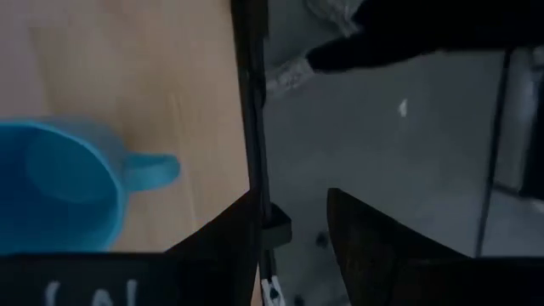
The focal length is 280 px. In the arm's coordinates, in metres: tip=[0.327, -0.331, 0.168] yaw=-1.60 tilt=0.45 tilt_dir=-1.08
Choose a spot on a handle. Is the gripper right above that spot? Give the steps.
Handle: at (151, 170)
Where the gripper would land: (216, 155)
Error right in the image ~ -0.056 m
Error up in the image ~ 0.003 m
Image right, in the arm's axes = (cos(yaw), sin(yaw)) = (cos(-1.60), sin(-1.60)) = (-0.029, -1.000)
Image up, in the arm's axes = (-sin(yaw), cos(yaw)) = (1.000, -0.029)
Move = error right * image right + error up * image up = -0.056 * (-0.029, -1.000) + 0.003 * (1.000, -0.029) = (0.005, 0.056) m
New position = tip + move = (0.327, -0.331) + (0.005, 0.056) = (0.332, -0.275) m
Distance to move = sqrt(0.005**2 + 0.056**2) = 0.056 m
Lined up (within 0.02 m)? 0.056 >= 0.02, so no
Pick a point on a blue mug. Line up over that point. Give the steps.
Blue mug: at (72, 173)
Where the gripper would land: (216, 155)
Error right in the image ~ -0.118 m
Error up in the image ~ -0.009 m
Image right, in the arm's axes = (cos(yaw), sin(yaw)) = (cos(-1.60), sin(-1.60)) = (-0.029, -1.000)
Image up, in the arm's axes = (-sin(yaw), cos(yaw)) = (1.000, -0.029)
Move = error right * image right + error up * image up = -0.118 * (-0.029, -1.000) + (-0.009) * (1.000, -0.029) = (-0.006, 0.118) m
New position = tip + move = (0.327, -0.331) + (-0.006, 0.118) = (0.321, -0.213) m
Distance to move = sqrt((-0.006)**2 + 0.118**2) = 0.118 m
Lined up already (within 0.02 m)? 0.118 >= 0.02, so no
